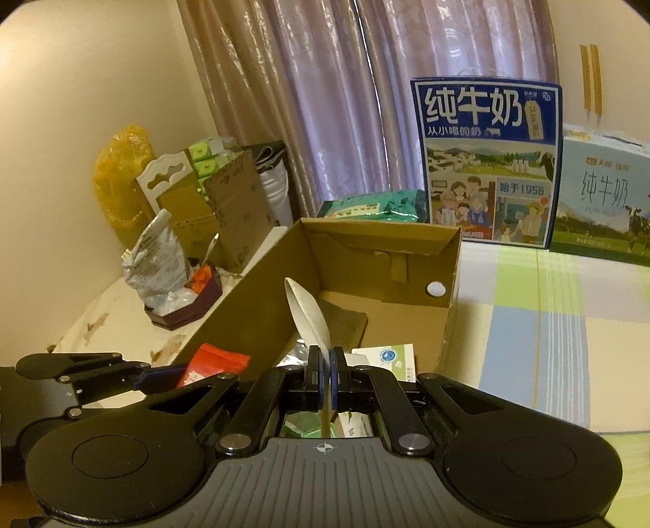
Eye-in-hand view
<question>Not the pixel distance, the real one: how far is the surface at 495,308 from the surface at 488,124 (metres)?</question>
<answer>0.259 metres</answer>
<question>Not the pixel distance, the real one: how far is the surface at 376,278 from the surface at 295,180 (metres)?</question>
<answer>1.256 metres</answer>
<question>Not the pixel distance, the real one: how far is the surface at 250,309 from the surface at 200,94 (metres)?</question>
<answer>1.783 metres</answer>
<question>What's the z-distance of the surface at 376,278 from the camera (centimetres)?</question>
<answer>40.0 centimetres</answer>
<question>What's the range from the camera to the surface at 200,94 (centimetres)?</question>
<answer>149.9 centimetres</answer>
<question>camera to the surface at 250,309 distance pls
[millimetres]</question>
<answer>326 millimetres</answer>
